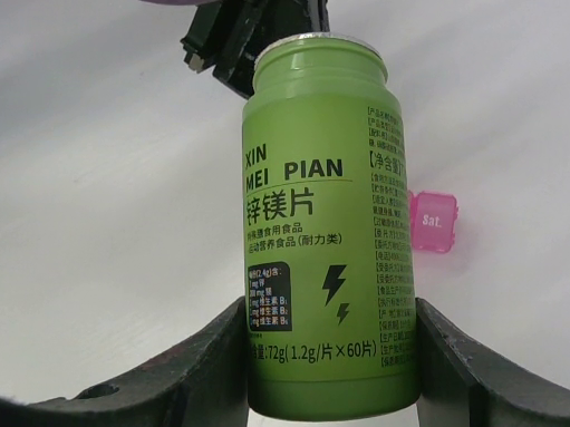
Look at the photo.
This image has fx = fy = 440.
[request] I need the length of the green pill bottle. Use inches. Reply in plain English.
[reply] My estimate is 4.0 inches.
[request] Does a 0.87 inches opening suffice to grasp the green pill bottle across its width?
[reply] Nope
